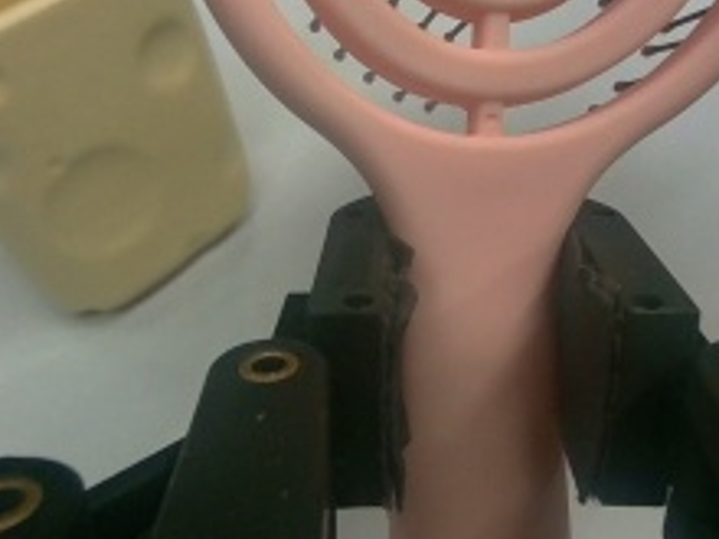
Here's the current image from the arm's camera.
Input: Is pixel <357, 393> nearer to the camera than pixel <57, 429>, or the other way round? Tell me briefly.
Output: Pixel <357, 393> is the nearer one.
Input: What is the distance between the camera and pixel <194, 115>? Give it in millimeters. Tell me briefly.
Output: Maybe 219 millimetres.
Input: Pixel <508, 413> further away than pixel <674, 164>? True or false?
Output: False.
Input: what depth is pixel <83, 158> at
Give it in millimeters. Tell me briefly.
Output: It's 201 millimetres away.
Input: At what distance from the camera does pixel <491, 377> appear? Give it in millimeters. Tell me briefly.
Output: Somewhere near 79 millimetres.
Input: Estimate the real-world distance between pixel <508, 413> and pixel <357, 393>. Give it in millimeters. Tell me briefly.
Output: 23 millimetres
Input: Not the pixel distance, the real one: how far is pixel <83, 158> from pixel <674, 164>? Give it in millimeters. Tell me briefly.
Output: Somewhere around 206 millimetres.
